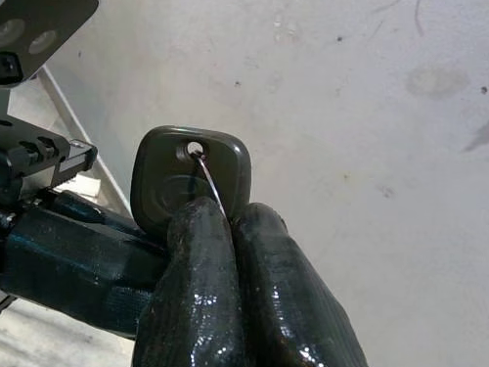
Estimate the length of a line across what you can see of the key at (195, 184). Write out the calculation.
Physical size ≈ 3.5 cm
Edge pixels: (132, 180), (250, 189)
Size in the image = sqrt((250 - 132)^2 + (189 - 180)^2) = 118 px
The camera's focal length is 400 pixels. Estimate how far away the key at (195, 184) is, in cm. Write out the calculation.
Distance = focal length * physical size / size in the image = 400 * 3.5 / 118 = 11.9 cm
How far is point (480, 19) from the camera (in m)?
0.531
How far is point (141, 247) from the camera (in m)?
0.121
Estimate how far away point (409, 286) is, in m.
0.640
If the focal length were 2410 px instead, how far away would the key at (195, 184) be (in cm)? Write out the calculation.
Distance = focal length * physical size / size in the image = 2410 * 3.5 / 118 = 71.5 cm
